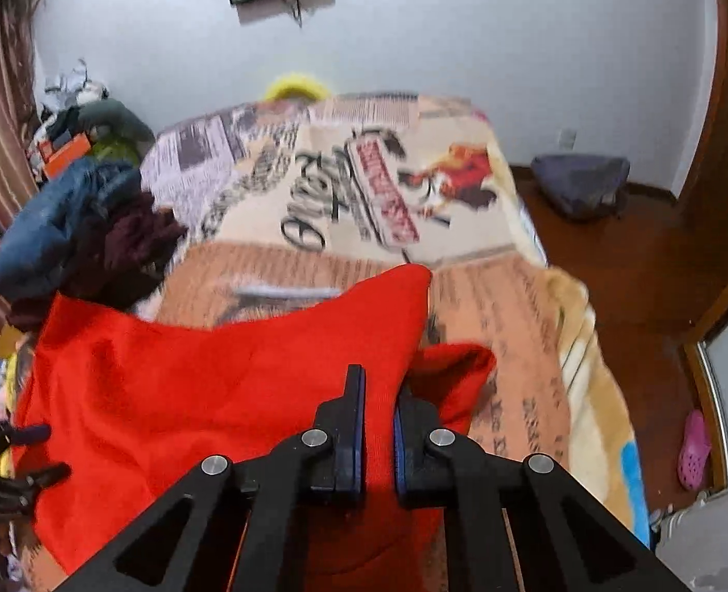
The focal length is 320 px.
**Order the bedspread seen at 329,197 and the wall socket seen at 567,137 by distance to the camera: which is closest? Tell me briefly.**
That would be the bedspread.

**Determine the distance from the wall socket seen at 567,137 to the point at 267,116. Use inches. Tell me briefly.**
Around 52.1 inches.

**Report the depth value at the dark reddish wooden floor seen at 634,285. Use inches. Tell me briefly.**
Roughly 33.8 inches from the viewpoint.

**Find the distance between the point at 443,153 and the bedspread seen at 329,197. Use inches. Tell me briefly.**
It's about 8.9 inches.

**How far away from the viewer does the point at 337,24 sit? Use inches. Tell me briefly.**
35.7 inches from the camera.

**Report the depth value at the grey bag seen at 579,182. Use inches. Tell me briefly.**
Depth: 38.8 inches.

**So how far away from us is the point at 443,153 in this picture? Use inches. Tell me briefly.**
Approximately 19.5 inches.

